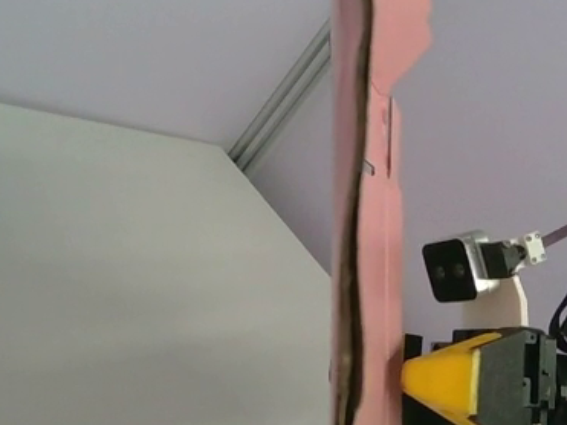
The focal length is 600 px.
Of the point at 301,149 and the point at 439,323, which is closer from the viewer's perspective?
the point at 439,323

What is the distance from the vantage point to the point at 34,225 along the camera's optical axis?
0.56m

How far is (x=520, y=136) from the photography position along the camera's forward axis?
749 millimetres

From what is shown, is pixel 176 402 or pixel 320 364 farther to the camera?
pixel 320 364

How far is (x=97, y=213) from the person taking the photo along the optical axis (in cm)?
62.5

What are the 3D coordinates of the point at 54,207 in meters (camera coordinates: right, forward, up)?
(-0.216, 0.591, 0.004)

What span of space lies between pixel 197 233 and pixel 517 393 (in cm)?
48.0

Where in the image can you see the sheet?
(378,263)

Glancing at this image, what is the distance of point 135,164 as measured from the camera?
750mm

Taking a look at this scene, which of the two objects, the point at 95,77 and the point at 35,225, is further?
the point at 95,77

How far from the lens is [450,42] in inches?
31.83

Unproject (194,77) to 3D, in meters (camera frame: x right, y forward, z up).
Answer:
(-0.116, 0.826, 0.179)

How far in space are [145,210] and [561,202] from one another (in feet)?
1.64

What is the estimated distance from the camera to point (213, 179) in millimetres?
854

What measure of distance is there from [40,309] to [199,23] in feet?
1.39

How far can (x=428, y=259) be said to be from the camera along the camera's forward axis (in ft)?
1.29

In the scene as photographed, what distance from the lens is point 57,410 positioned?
1.366 feet

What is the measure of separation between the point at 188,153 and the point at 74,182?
0.24m
